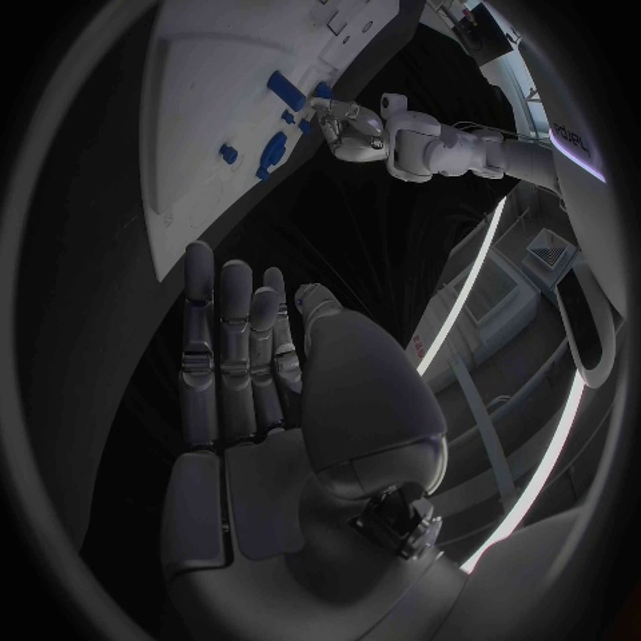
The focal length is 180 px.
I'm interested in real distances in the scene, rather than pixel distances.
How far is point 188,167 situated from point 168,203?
0.093 feet

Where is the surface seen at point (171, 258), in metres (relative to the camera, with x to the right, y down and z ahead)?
(-0.184, -0.063, 0.181)

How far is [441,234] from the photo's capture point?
3.335ft

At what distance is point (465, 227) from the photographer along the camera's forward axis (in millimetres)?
1042

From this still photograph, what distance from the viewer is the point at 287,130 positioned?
25.6cm

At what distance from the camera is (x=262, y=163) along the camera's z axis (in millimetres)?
255

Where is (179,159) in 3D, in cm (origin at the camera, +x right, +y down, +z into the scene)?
(-9.7, -9.2, 8.7)

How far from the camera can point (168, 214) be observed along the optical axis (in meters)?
0.130

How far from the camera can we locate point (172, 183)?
9.6 cm

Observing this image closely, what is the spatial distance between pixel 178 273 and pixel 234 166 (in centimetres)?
16.0

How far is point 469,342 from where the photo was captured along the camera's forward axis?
59.98 inches

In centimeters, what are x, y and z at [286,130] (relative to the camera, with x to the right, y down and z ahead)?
(-5.3, -27.2, 25.1)

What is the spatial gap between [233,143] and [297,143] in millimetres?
318

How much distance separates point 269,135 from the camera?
214mm

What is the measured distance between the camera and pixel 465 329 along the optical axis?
1.585 meters

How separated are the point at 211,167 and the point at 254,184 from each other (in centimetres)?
20.2
